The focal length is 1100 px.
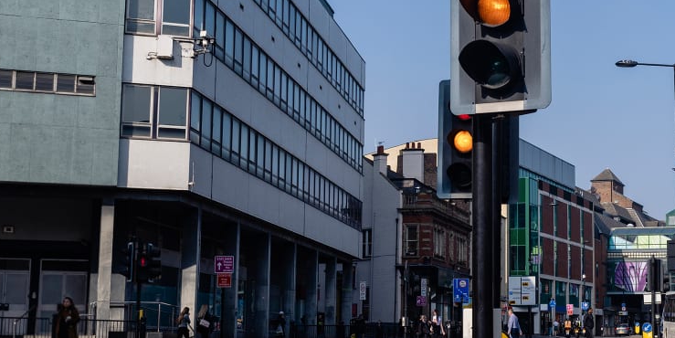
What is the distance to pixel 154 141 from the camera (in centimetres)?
3565

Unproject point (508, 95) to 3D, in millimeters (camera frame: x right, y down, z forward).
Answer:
(746, -322, 4745)

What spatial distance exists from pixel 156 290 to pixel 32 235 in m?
4.48

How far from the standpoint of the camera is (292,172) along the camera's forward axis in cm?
4809

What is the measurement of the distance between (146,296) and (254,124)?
335 inches

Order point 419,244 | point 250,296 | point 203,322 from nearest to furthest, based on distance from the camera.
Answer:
point 203,322 < point 250,296 < point 419,244

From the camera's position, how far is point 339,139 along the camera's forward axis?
57149mm

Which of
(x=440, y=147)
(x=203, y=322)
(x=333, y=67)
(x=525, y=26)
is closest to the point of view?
(x=525, y=26)

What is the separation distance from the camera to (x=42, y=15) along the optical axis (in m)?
35.4

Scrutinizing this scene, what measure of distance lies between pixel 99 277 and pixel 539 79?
3160 centimetres

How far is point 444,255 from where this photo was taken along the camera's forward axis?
79.5 m

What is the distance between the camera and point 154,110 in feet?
118

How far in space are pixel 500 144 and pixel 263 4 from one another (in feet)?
117

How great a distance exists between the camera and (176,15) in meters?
36.3

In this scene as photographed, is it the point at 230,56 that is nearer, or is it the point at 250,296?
the point at 230,56

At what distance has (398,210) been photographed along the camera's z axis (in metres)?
72.7

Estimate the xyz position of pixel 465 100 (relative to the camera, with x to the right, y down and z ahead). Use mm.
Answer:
(561, -304, 4787)

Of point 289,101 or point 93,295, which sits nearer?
point 93,295

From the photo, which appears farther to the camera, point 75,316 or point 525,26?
point 75,316

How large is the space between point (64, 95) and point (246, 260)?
15.1 meters

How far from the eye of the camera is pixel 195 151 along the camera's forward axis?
36198 millimetres

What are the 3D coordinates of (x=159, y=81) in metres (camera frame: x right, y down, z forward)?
(-5.61, -2.77, 35.81)

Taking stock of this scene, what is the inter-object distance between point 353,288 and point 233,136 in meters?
26.7
